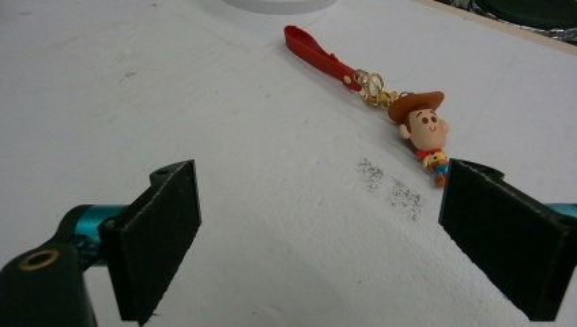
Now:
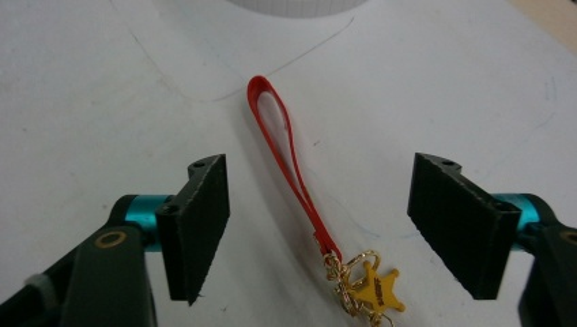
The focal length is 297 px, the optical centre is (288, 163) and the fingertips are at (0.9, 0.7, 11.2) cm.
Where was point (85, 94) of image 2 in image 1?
[185, 53]
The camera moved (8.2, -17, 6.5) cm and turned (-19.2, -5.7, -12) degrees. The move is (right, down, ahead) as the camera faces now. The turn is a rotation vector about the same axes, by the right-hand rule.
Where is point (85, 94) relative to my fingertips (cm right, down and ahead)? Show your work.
Match in image 1: (185, 53)
Lens distortion: small
Without the rotation = (185, 53) rotated by (19.2, 5.7, 12) degrees = (239, -97)
Shift in y = -97 - 94 = -191 px
Pixels from centre = -97 - 163 = -260 px
Depth = (focal length × move down - pixels from centre × move ahead) / shift = (297 × (-17) - (-260) × 6.5) / (-191) = (-5049 - (-1690)) / (-191) = -3359 / (-191) = 17.6 cm
Right of the camera ≈ -12.2 cm
Down from the camera ≈ -4.1 cm
From the fingertips = (right, down, depth) - fingertips = (-12.2, -4.1, 17.6) - (0.9, 0.7, 11.2) = (-13.1, -4.8, 6.4) cm
Between the fingers? no
